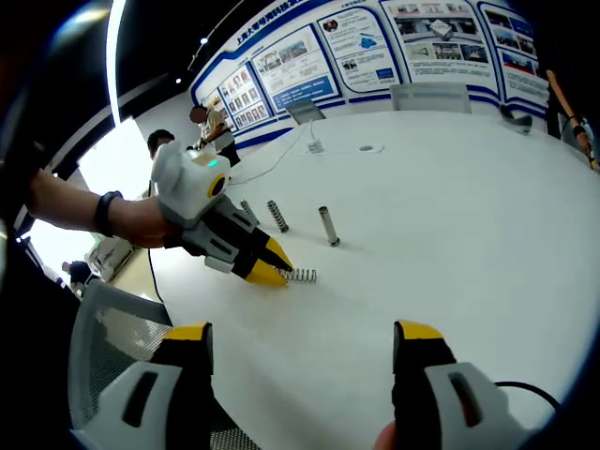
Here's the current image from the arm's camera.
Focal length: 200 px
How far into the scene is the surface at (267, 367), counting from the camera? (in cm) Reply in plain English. The distance between the camera and the surface at (267, 367) comes out to 16.1 cm.
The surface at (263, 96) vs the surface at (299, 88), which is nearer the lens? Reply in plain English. Between the surface at (263, 96) and the surface at (299, 88), the one that comes first in depth is the surface at (299, 88).
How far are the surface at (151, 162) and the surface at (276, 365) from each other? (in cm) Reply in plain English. The surface at (151, 162) and the surface at (276, 365) are 468.5 cm apart.
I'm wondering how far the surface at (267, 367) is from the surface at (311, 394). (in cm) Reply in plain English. A string stretched from the surface at (311, 394) to the surface at (267, 367) would measure 5.4 cm.
